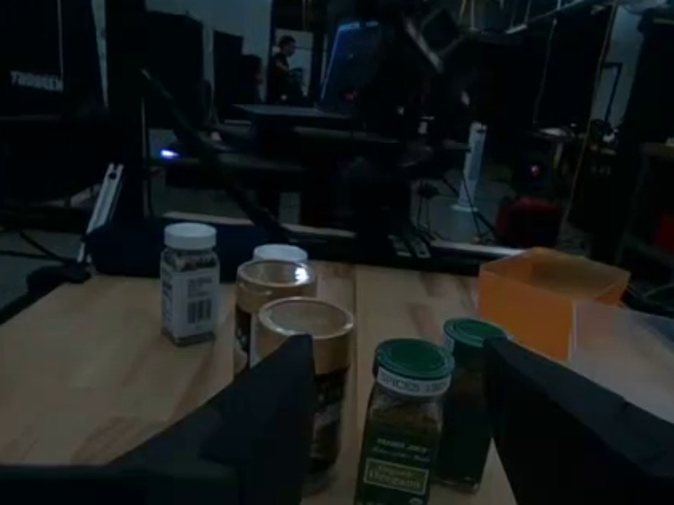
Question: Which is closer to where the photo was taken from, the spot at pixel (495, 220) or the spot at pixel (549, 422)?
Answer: the spot at pixel (549, 422)

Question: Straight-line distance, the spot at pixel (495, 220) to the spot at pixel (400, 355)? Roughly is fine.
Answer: 434 cm

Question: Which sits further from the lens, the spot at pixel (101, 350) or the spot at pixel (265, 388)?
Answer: the spot at pixel (101, 350)

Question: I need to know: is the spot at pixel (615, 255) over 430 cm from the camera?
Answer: no

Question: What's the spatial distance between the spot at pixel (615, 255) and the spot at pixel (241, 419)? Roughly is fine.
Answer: 375 cm

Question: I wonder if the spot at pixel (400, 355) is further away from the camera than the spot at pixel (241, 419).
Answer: yes

